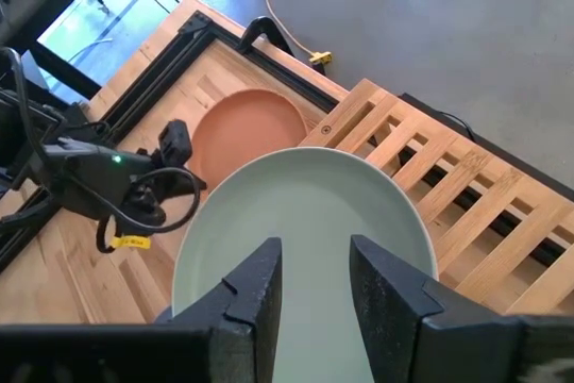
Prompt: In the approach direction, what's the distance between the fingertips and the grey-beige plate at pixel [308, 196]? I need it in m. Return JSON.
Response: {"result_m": 0.146}

